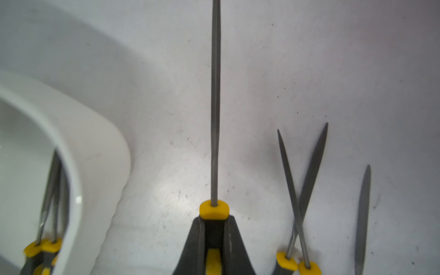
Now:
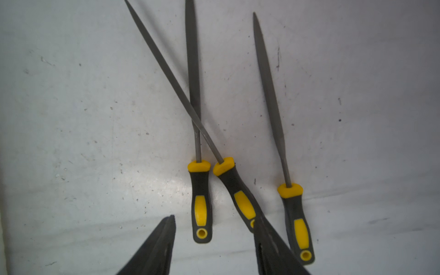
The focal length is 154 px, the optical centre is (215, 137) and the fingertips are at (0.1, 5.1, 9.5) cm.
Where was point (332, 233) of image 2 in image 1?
out of view
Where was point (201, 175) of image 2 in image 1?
[286, 271]
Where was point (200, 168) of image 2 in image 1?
[288, 265]
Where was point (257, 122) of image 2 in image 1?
[343, 241]
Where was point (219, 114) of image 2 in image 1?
[314, 225]
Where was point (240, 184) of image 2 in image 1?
out of view
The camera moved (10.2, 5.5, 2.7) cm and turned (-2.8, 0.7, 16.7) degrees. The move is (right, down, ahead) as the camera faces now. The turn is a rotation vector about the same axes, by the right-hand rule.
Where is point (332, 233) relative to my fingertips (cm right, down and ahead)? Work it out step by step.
In image 1: out of view, so can't triangulate
Estimated depth: about 13.3 cm
Right of the camera: about 10.1 cm
Down from the camera: about 7.7 cm
From the fingertips = (right, down, depth) - fingertips = (10.1, 7.7, 13.3) - (0.1, 5.1, 9.5) = (10.0, 2.6, 3.8) cm
Would the fingertips close on that exact spot? no
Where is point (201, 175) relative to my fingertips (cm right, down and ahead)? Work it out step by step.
In image 1: (286, 271)
Lens distortion: small
Corrected for the turn = (286, 271) rotated by (2.8, -0.7, -16.7) degrees = (314, 233)
Disparity in x = 314 - 201 = 113 px
Pixels from centre = 314 - 215 = 99 px
Depth = (focal length * move right - pixels from centre * move ahead) / disparity = (154 * 10.2 - 99 * 2.7) / 113 = (1570.8 - 267.3) / 113 = 1303.5 / 113 = 11.5 cm
Right of the camera: about -1.0 cm
Down from the camera: about 2.6 cm
From the fingertips = (right, down, depth) - fingertips = (-1.0, 2.6, 11.5) - (0.1, 5.1, 9.5) = (-1.1, -2.5, 2.0) cm
Would the fingertips close on that exact spot? no
